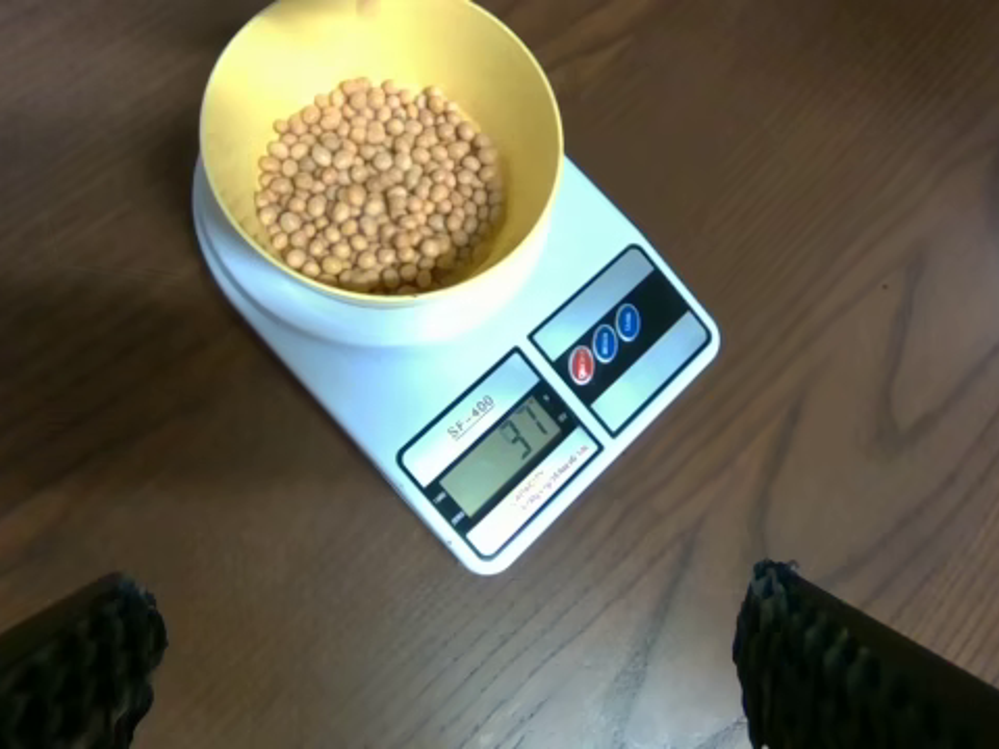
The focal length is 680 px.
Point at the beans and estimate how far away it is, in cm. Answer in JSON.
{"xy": [379, 177], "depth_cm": 25.4}
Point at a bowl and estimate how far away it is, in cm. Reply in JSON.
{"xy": [244, 84], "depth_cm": 23.0}
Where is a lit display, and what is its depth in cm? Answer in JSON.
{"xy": [506, 452], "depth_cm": 26.7}
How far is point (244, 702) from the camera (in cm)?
24.9
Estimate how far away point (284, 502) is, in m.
0.269
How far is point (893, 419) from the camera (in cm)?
31.5
